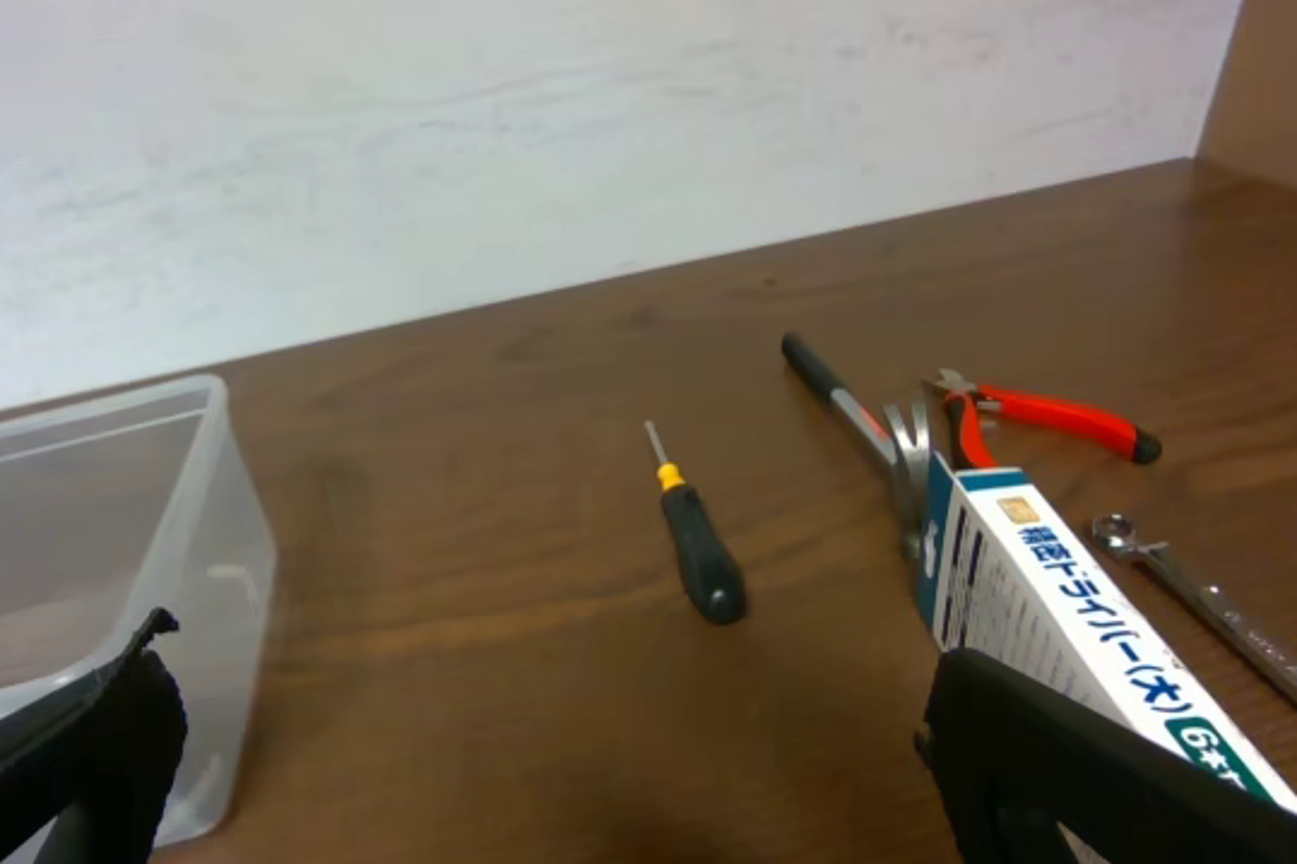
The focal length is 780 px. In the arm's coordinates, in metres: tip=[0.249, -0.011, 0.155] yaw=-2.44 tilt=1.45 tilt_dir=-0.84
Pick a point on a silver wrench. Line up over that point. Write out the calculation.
Silver wrench: pixel (1204, 598)
Going straight down, the gripper lands: below the picture
Offset right in the picture ≈ 0.202 m
Offset up in the picture ≈ 0.141 m
Picture right, in the arm's axes = (cos(yaw), sin(yaw)) = (cos(-2.44), sin(-2.44)) = (-0.764, -0.645)
Picture up, in the arm's axes = (-sin(yaw), cos(yaw)) = (0.645, -0.764)
Move = offset right · picture right + offset up · picture up = 0.202 · (-0.764, -0.645) + 0.141 · (0.645, -0.764) = (-0.063, -0.238) m
New position = tip + move = (0.249, -0.011) + (-0.063, -0.238) = (0.186, -0.249) m
Distance to move = √((-0.063)² + (-0.238)²) = 0.246 m
Lined up to begin with (within 0.02 m)? 0.246 ≥ 0.02, so no
